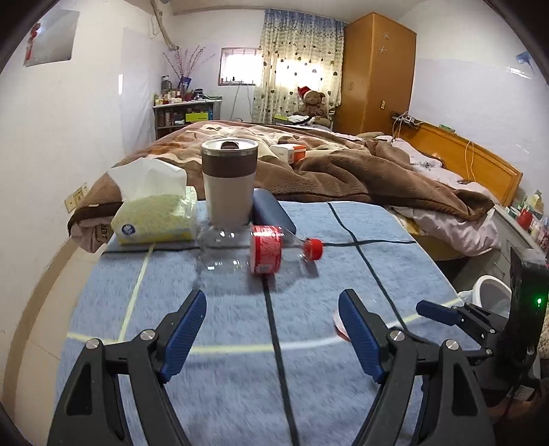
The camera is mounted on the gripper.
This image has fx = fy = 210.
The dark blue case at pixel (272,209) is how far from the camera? Its depth is about 35.7 cm.
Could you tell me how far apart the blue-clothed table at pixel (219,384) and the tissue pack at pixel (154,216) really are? Around 23.6 cm, point to point.
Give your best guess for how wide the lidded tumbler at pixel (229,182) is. Somewhere near 7.5 cm.
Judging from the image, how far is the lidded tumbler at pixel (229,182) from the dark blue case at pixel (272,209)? Straight line: 9.7 cm.
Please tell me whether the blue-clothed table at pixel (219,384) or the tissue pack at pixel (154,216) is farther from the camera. Farther: the tissue pack
